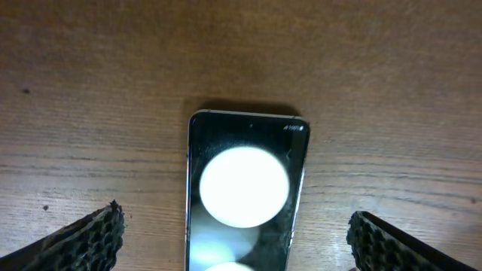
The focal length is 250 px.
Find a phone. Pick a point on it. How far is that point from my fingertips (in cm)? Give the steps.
Where the fingertips would meet: pixel (238, 222), depth ≈ 9.5 cm
Phone: pixel (248, 146), depth ≈ 14.7 cm
Ahead = object depth - fingertip depth = 14.7 - 9.5 = 5.2 cm
Right of the fingertips ≈ 0.5 cm
Down from the fingertips ≈ -2.7 cm
Distance = sqrt(ahead^2 + right^2 + down^2) = sqrt(5.2^2 + 0.5^2 + (-2.7)^2) = 5.9 cm
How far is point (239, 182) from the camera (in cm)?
15.1
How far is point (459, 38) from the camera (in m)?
0.147
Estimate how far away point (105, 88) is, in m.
0.144
